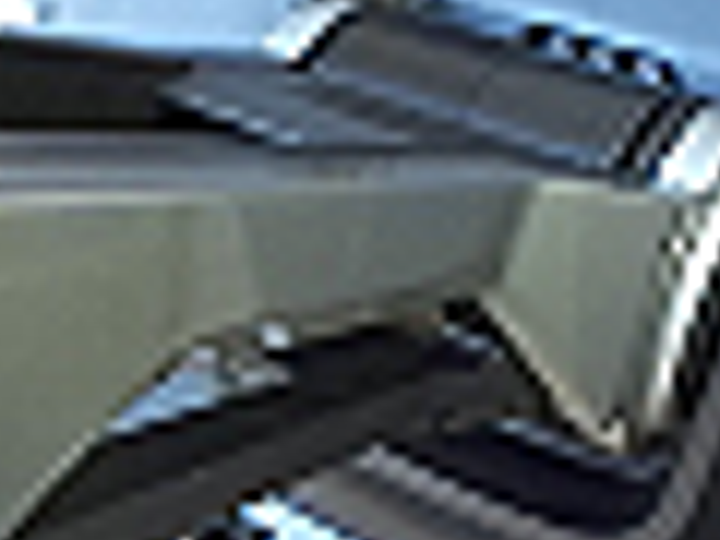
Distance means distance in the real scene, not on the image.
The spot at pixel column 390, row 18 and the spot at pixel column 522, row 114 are 7.6 cm apart.
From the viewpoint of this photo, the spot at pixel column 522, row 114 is 35.8 cm away.
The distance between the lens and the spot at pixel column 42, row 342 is 14.2 cm.
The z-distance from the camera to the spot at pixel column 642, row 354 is 33.8 cm.
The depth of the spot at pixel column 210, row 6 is 52.6 cm.
